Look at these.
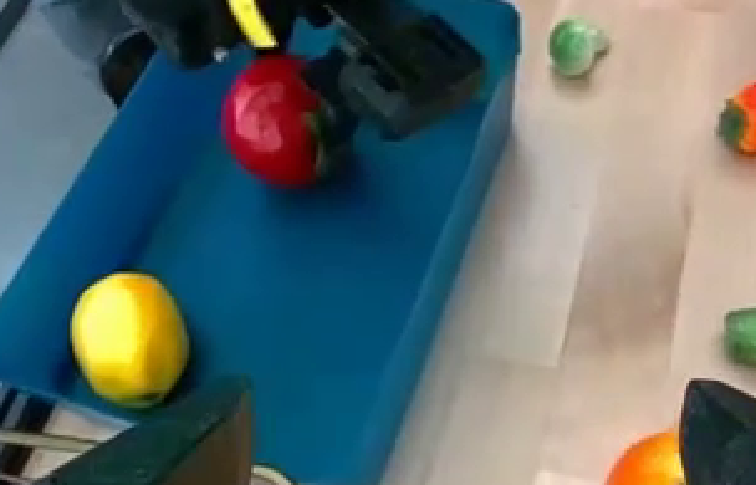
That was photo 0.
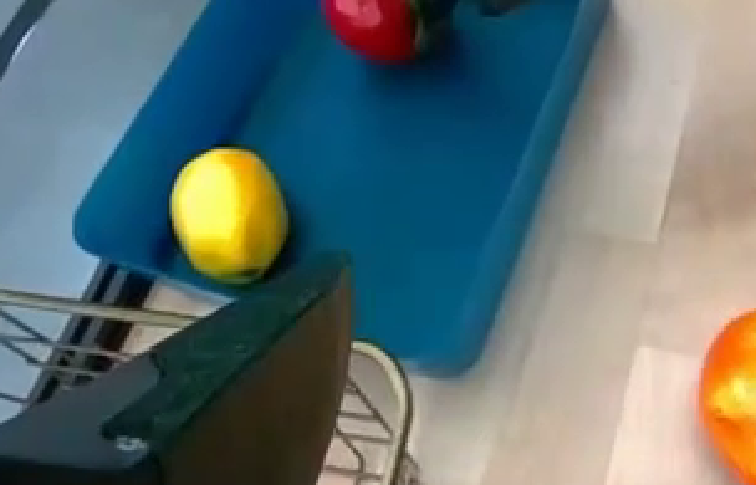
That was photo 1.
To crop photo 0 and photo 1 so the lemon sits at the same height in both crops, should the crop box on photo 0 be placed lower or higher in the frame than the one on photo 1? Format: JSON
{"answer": "lower"}
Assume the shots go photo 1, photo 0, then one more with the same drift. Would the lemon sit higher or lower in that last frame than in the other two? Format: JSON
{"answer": "lower"}
